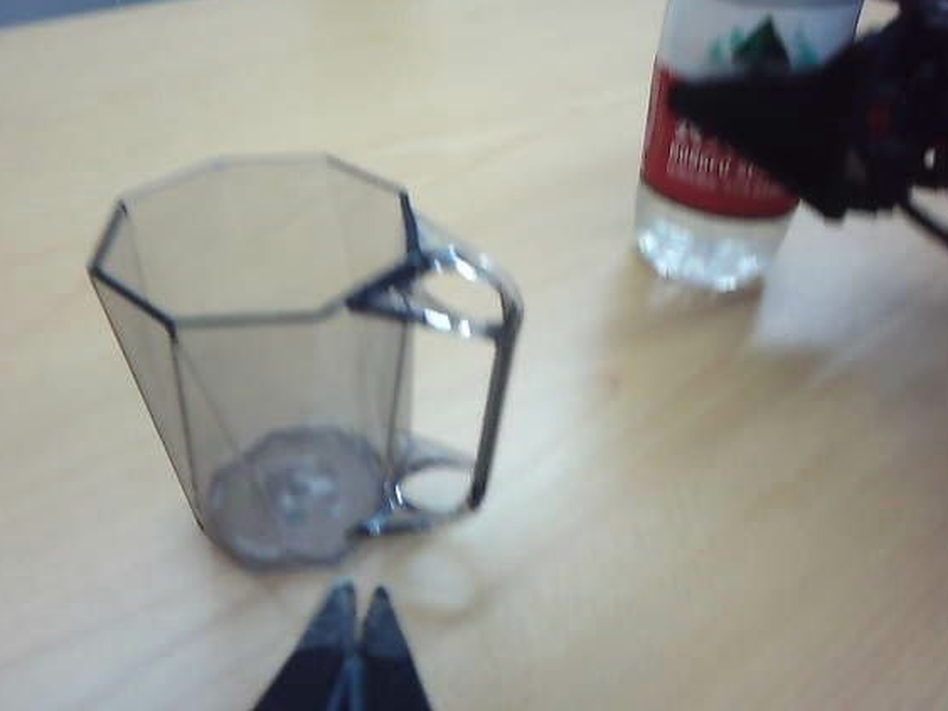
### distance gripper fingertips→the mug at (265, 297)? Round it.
0.16 m.

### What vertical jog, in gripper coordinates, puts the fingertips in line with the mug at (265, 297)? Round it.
Down 0.03 m.

